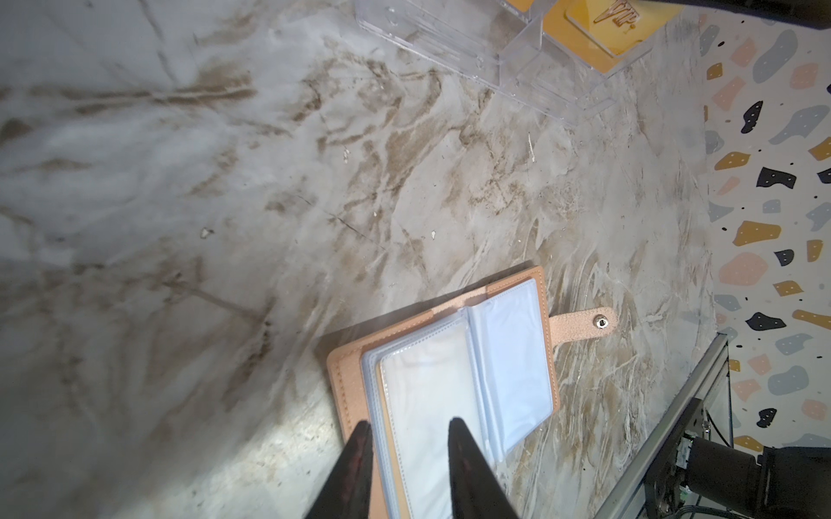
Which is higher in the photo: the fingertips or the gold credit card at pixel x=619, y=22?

In the photo, the gold credit card at pixel x=619, y=22 appears higher than the fingertips.

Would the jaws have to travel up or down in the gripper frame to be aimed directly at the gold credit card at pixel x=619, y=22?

In gripper coordinates, the vertical direction toward the gold credit card at pixel x=619, y=22 is up.

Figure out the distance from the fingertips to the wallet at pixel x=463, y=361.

The fingertips are 6.8 cm from the wallet at pixel x=463, y=361.

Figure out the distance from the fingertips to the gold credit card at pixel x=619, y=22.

The fingertips are 25.6 cm from the gold credit card at pixel x=619, y=22.

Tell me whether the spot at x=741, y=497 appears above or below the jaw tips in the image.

The spot at x=741, y=497 appears below the jaw tips in the image.

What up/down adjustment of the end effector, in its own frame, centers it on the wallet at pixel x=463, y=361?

In the tool frame, the vertical correction needed to align with the wallet at pixel x=463, y=361 is 2.4 cm down.

